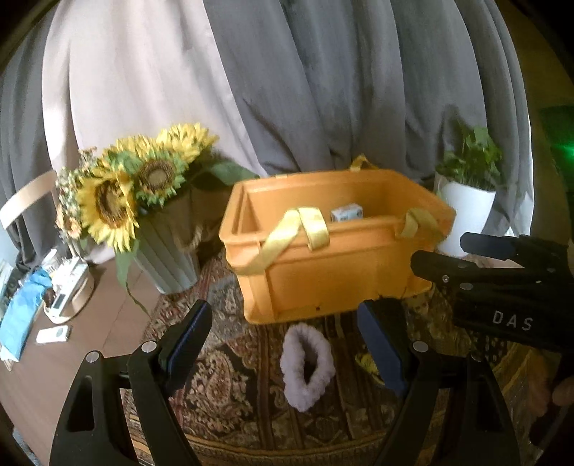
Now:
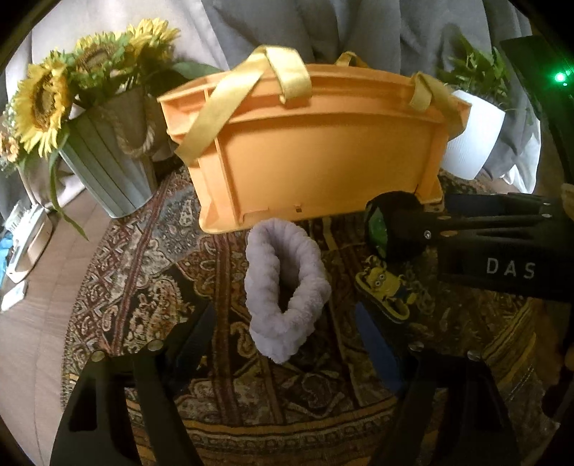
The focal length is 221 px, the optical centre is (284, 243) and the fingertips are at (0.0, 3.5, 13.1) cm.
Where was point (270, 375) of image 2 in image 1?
[296, 419]
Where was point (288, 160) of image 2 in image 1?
[312, 278]
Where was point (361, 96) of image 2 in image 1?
[365, 235]
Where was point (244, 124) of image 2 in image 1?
[282, 258]
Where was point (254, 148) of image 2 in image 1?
[288, 271]
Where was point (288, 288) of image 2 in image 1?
[309, 368]
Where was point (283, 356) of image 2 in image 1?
[305, 407]
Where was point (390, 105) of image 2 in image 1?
[386, 237]
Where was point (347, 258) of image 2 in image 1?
[350, 343]
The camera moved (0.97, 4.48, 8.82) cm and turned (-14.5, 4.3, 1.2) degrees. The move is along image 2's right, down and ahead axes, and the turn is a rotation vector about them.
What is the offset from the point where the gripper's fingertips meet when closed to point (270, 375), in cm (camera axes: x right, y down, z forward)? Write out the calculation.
Match in image 1: (296, 419)
Lens distortion: too large to triangulate
Depth by eye: about 12.8 cm
Right of the camera: about -0.9 cm
Down from the camera: about 8.8 cm
Offset = (right, down, depth) - fingertips = (-0.9, 8.8, 12.8) - (0.0, 3.5, 13.1) = (-0.9, 5.3, -0.3) cm
If I closed now, would that point be between the fingertips? no
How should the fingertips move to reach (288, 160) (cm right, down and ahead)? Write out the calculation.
Match in image 1: (312, 278)
Lens distortion: too large to triangulate
Depth by eye: about 17.6 cm
Right of the camera: about 0.3 cm
Down from the camera: about -7.0 cm
Offset = (right, down, depth) - fingertips = (0.3, -7.0, 17.6) - (0.0, 3.5, 13.1) = (0.3, -10.5, 4.5) cm
If I closed now, would that point be between the fingertips? no
